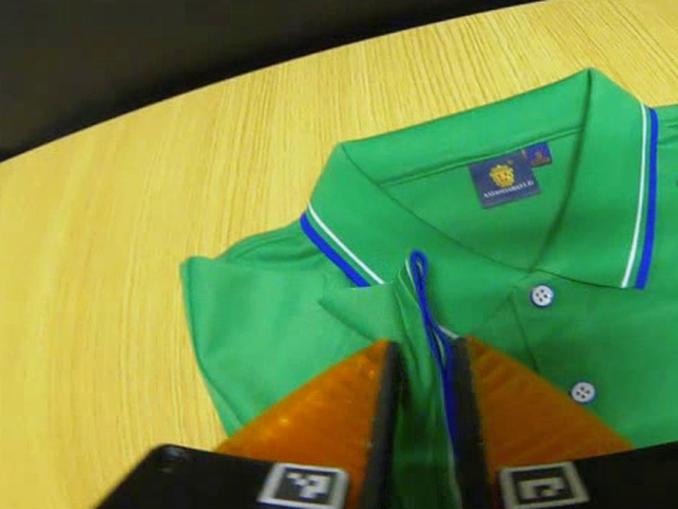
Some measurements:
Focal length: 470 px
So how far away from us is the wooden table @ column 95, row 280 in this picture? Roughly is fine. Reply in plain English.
Close to 0.25 m.
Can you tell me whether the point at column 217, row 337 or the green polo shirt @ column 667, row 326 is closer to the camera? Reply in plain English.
Looks like the green polo shirt @ column 667, row 326.
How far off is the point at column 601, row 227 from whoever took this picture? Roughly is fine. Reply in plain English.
About 0.16 m.
